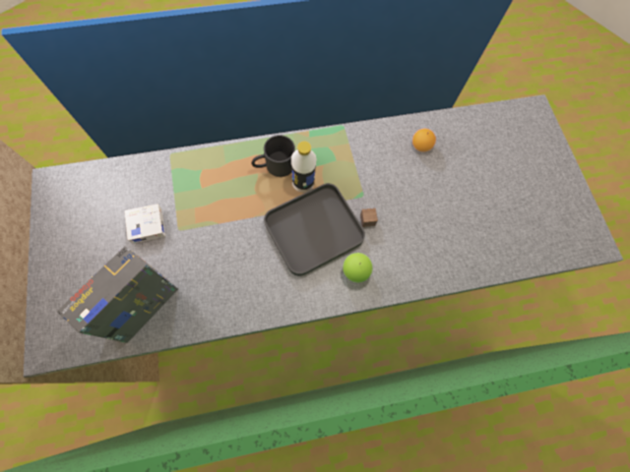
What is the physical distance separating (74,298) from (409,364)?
1.403 meters

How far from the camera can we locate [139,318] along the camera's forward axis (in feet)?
2.784

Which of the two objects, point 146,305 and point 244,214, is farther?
point 244,214

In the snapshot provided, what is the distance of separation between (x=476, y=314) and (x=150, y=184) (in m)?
1.501

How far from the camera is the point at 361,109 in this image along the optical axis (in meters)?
1.616

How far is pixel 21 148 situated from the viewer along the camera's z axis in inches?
79.66

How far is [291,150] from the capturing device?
40.44 inches

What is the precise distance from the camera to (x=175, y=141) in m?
1.569

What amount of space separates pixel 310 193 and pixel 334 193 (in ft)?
0.206

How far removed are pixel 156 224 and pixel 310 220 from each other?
37.1 cm

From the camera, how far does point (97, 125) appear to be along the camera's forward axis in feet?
4.590

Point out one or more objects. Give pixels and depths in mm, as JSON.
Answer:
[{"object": "mug", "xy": [278, 152], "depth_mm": 1055}, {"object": "block", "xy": [368, 217], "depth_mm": 969}, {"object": "bottle", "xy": [303, 167], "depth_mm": 908}, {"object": "box", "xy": [118, 298], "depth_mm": 724}]

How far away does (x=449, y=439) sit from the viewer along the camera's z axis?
164.1cm

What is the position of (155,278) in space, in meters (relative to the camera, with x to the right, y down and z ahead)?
(-0.320, 0.086, 0.793)

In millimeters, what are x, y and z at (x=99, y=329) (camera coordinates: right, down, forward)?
(-401, 175, 740)

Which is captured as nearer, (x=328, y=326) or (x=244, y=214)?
(x=244, y=214)

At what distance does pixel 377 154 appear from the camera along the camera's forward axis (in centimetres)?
107.0

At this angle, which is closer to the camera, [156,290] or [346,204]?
[156,290]
